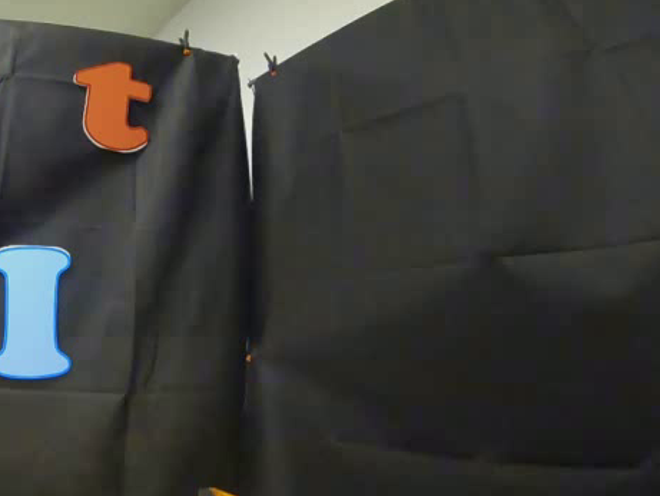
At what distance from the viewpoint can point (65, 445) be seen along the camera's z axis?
27.20 inches

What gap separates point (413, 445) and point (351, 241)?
437 millimetres

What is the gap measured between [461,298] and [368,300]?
0.192 m

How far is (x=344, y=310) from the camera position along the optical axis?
2.971 ft

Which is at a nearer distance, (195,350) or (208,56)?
(195,350)

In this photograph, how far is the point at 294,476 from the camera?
0.832 metres

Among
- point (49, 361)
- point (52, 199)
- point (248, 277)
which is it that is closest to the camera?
point (49, 361)

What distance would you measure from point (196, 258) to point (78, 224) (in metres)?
0.271

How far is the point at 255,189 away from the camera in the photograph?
3.918 ft

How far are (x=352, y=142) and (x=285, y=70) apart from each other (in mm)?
398

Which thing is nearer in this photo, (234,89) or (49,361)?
(49,361)

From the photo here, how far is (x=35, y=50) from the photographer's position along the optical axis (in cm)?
101.2

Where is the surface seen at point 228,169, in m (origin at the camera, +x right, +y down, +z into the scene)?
(-0.238, -0.218, 1.148)

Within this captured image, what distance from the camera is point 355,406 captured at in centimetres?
81.7

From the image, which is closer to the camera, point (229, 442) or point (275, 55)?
point (229, 442)

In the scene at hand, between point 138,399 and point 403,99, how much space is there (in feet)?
2.850

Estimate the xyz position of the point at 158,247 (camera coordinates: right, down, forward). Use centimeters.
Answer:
(-35.9, -0.5, 95.3)

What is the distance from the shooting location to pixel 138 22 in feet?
7.545

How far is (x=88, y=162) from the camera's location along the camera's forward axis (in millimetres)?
966

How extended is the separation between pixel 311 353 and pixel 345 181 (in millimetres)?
397

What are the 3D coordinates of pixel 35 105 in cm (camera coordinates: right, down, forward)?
(-65.4, -42.6, 94.6)

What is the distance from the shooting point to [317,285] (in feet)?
3.173

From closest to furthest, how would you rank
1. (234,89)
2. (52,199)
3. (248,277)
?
1. (52,199)
2. (248,277)
3. (234,89)
